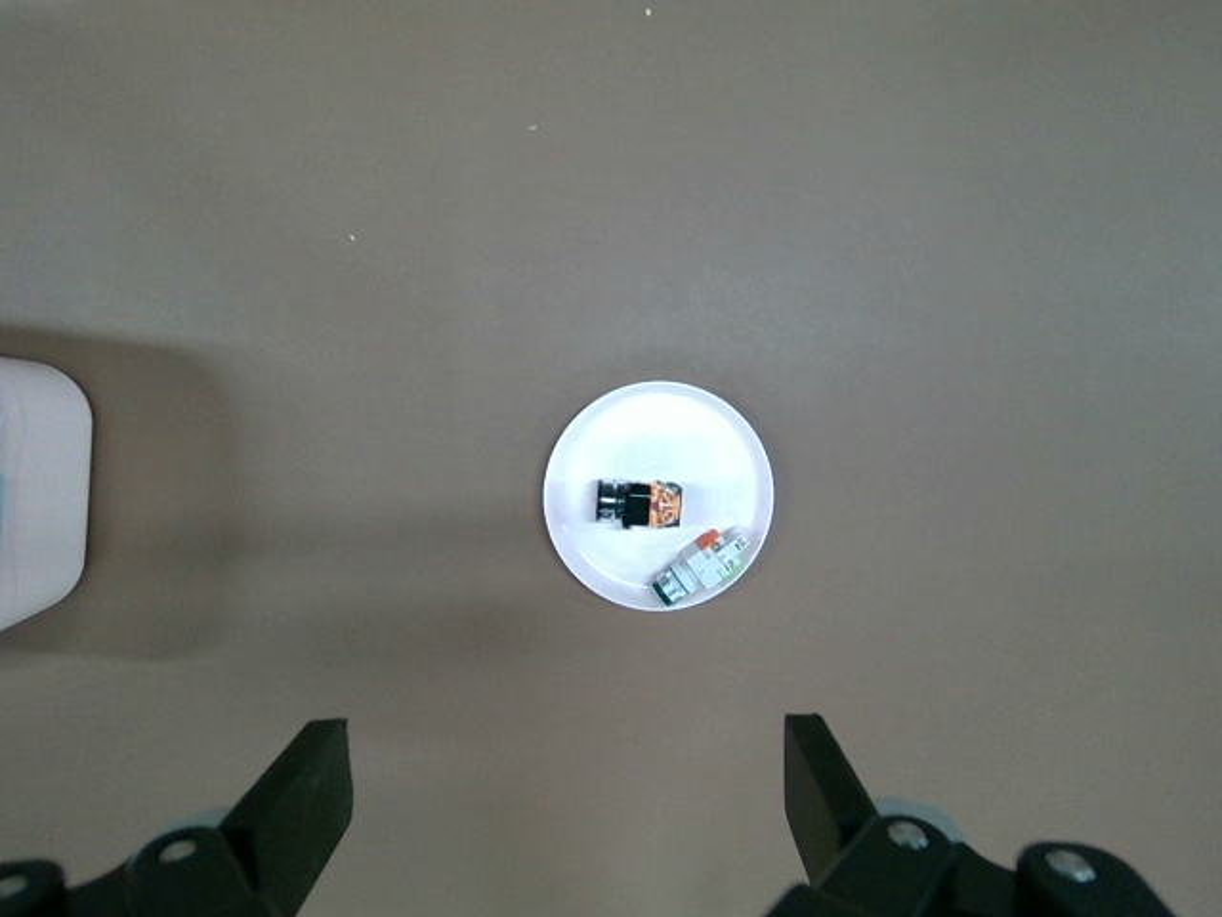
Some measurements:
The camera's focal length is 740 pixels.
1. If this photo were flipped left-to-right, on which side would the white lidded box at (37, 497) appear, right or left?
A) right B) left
A)
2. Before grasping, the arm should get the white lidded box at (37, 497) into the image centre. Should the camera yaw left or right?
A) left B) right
A)
